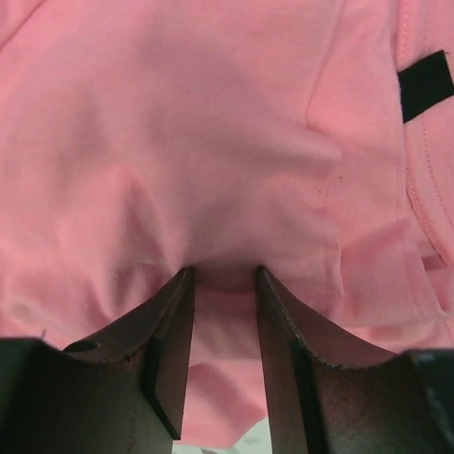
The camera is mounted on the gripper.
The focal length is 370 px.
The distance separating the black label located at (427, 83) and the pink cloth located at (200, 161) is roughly 8 centimetres.
